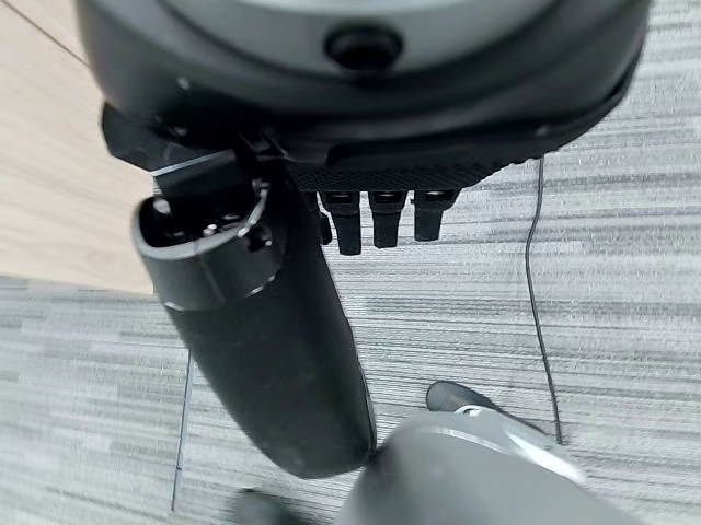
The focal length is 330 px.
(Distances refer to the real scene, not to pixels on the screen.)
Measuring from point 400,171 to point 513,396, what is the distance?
0.58 metres

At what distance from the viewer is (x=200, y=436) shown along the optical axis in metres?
0.67

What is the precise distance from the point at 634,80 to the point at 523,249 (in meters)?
0.36

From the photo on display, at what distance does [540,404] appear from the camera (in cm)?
53.5

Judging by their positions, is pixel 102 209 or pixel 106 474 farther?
pixel 106 474

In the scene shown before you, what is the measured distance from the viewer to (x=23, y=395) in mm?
838

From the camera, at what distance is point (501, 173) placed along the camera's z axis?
0.61m

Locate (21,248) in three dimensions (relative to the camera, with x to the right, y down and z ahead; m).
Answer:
(-0.451, -0.034, 0.457)

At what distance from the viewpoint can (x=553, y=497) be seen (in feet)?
0.39

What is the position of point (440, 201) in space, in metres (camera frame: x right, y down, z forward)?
(0.032, -0.025, 0.114)

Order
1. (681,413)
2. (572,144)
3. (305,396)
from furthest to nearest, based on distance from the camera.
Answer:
(572,144) > (681,413) > (305,396)

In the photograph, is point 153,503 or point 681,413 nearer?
point 681,413

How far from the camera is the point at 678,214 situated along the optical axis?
528 mm

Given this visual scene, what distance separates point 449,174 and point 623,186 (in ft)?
2.18

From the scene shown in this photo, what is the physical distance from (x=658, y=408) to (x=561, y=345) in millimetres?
157

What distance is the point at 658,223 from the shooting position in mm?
534

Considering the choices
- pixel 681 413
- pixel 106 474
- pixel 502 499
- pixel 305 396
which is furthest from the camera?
pixel 106 474

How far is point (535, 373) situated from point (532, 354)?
0.098 feet

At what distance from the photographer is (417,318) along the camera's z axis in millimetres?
605

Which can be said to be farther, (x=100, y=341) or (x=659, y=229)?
(x=100, y=341)

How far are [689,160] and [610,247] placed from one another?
0.19 meters

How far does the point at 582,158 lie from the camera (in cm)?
58.1

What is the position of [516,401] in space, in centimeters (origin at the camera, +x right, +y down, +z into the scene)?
(27.6, 21.1, 54.3)
